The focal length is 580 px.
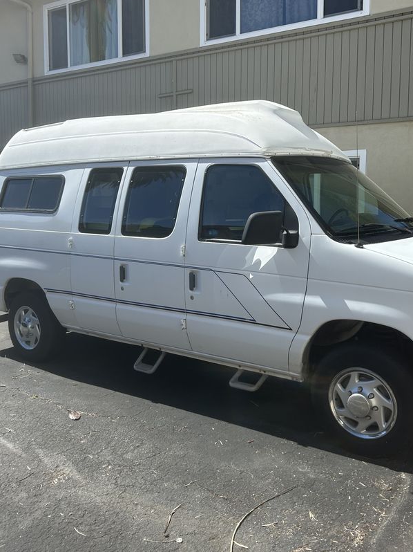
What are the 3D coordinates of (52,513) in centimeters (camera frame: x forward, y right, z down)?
(355, -92, 142)

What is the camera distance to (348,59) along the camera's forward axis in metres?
8.07

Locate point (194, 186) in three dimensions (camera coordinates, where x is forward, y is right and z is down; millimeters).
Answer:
(4929, -103, -768)

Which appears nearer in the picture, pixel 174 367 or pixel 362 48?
pixel 174 367

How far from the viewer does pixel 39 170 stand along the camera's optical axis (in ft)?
20.8

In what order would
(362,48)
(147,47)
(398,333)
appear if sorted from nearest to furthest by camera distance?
(398,333) < (362,48) < (147,47)

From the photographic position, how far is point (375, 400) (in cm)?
407

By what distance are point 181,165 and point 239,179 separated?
62 centimetres

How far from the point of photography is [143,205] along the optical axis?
5301 mm

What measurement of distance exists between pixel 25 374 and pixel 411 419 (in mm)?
3988

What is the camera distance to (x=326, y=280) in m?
4.14

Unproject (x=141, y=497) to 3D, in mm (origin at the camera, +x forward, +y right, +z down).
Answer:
(3701, -404, 1383)

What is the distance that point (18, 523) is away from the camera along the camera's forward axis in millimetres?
3458

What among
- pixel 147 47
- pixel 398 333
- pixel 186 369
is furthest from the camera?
pixel 147 47

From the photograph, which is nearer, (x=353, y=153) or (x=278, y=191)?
(x=278, y=191)

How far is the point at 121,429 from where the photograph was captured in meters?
4.68

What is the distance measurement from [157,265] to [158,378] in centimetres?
142

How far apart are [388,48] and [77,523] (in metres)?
7.01

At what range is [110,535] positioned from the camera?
3.33m

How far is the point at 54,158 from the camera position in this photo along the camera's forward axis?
6.18 meters

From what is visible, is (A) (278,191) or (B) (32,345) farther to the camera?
(B) (32,345)

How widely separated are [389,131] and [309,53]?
5.78 feet

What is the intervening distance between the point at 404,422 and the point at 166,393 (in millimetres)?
2326
